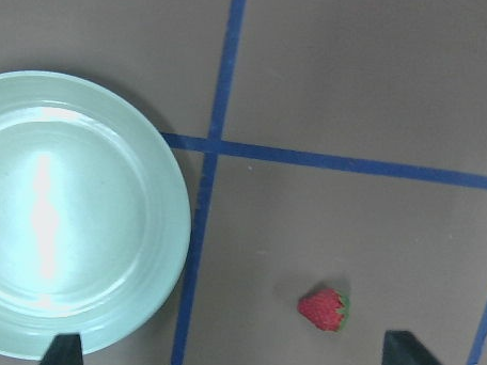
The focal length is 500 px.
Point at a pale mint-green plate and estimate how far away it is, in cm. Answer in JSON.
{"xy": [38, 222], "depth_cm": 35.0}
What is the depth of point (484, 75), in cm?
34.8
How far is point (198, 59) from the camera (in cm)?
33.4
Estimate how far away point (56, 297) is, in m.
0.363
